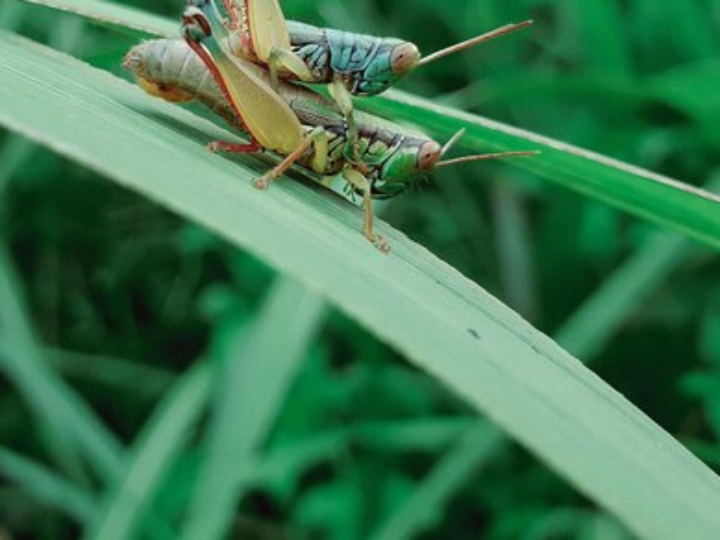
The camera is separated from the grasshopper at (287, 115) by 136 mm.
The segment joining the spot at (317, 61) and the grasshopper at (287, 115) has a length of 6 mm.
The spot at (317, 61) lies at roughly 138 mm from the camera.
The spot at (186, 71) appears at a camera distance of 133 mm.
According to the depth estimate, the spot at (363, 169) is 141 mm from the camera.
